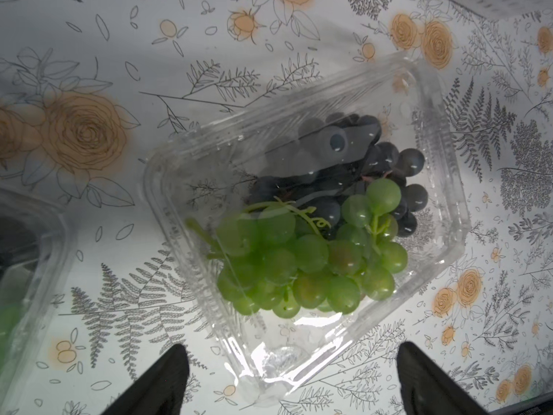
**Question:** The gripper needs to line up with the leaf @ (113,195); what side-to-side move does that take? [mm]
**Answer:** My estimate is 107 mm left.

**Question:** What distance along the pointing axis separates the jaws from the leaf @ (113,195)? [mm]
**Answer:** About 77 mm along the axis.

